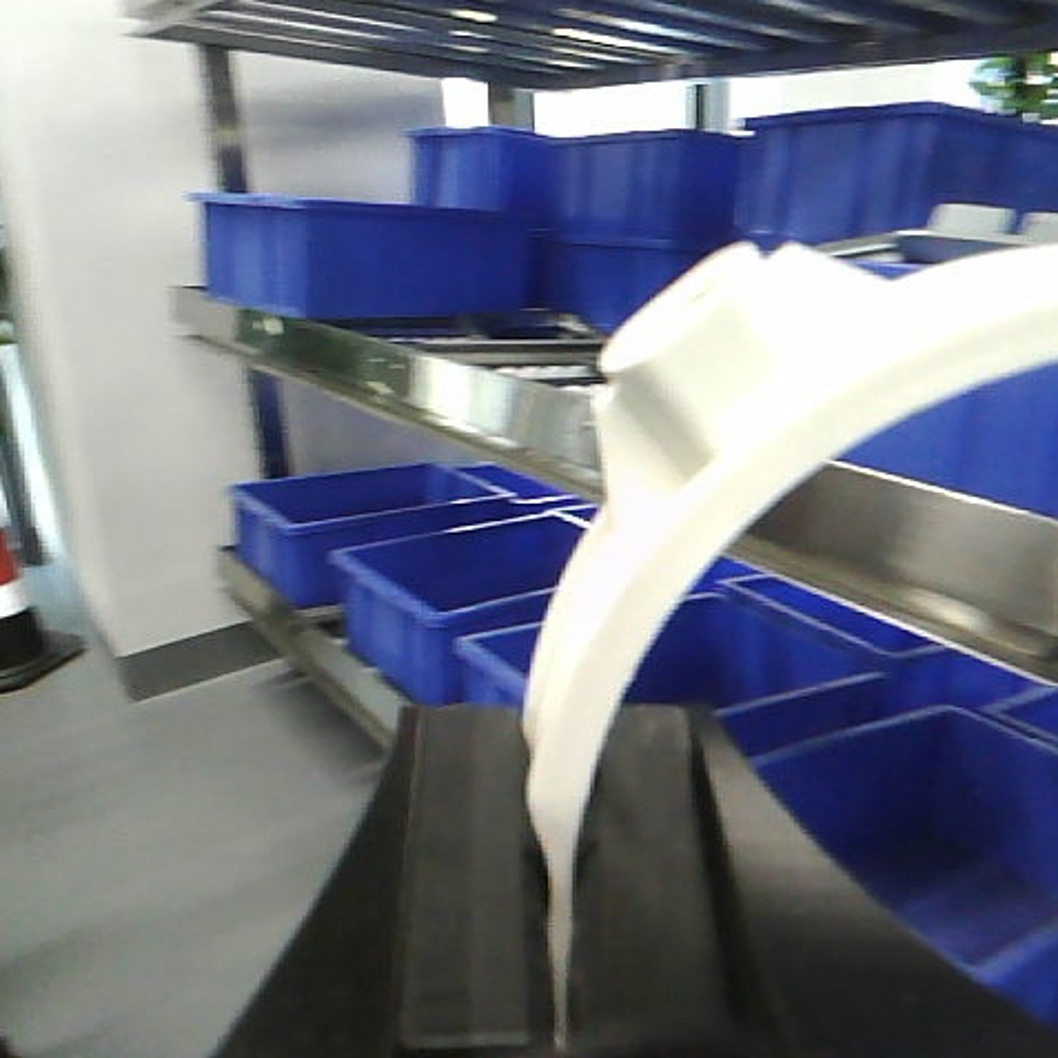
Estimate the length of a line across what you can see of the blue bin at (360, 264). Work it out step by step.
Physical span ≈ 15.6 cm
Opposite edges: (357, 316), (364, 205)
Span in the image = √((364 - 357)² + (316 - 205)²) = 111 px
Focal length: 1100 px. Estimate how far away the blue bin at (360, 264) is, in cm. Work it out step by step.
Distance from the camera = focal length × physical span / span in the image = 1100 × 15.6 / 111 = 154.6 cm
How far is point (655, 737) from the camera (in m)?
0.105
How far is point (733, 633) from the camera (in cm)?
168.0
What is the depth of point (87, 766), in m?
2.357
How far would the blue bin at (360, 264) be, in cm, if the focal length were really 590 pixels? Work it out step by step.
Distance from the camera = focal length × physical span / span in the image = 590 × 15.6 / 111 = 82.9 cm
